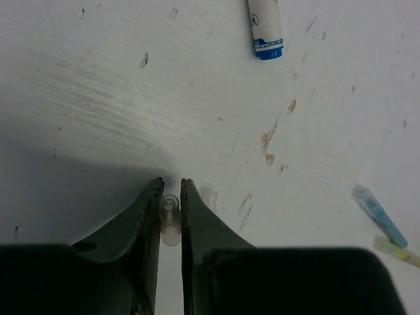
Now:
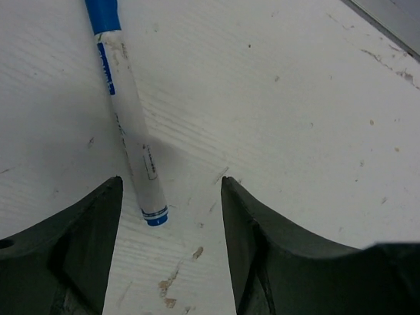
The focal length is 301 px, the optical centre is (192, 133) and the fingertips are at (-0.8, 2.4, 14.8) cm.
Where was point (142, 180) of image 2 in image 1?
[267, 0]
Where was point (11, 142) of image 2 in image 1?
out of view
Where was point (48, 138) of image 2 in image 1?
out of view
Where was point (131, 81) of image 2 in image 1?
out of view
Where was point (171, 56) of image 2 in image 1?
out of view
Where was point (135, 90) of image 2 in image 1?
out of view
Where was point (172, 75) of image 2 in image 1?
out of view
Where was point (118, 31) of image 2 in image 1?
out of view
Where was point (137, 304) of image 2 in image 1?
[243, 159]
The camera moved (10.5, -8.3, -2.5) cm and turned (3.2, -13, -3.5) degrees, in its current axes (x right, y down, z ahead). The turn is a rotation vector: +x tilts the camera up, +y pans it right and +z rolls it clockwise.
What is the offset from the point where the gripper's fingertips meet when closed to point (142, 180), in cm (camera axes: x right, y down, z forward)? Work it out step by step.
In image 1: (267, 0)
Lens distortion: small
Without the rotation = (267, 0) rotated by (-3.2, 13, 3.5) degrees = (351, 16)
Parallax in x = 351 - 142 = 209 px
Pixels from centre = 351 - 192 = 159 px
Depth = (focal length * move right - pixels from centre * move ahead) / parallax = (301 * 10.5 - 159 * (-2.5)) / 209 = (3160.5 - (-397.5)) / 209 = 3558 / 209 = 17.0 cm
Right of the camera = (x - centre x) * depth / focal length = (142 - 192) * 17.0 / 301 = -2.8 cm
Down from the camera = (y - centre y) * depth / focal length = (180 - 133) * 17.0 / 301 = 2.7 cm
From the fingertips = (right, down, depth) - fingertips = (-2.8, 2.7, 17.0) - (-0.8, 2.4, 14.8) = (-2.0, 0.3, 2.2) cm
Would closing now pinch that exact spot? maybe
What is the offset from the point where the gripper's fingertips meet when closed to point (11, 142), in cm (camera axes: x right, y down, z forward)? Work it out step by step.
In image 1: out of view, so can't triangulate
Depth ~ 15.9 cm
Right of the camera = (x - centre x) * depth / focal length = (11 - 192) * 15.9 / 301 = -9.6 cm
Down from the camera = (y - centre y) * depth / focal length = (142 - 133) * 15.9 / 301 = 0.5 cm
From the fingertips = (right, down, depth) - fingertips = (-9.6, 0.5, 15.9) - (-0.8, 2.4, 14.8) = (-8.8, -1.9, 1.1) cm
Would closing now pinch that exact spot? no
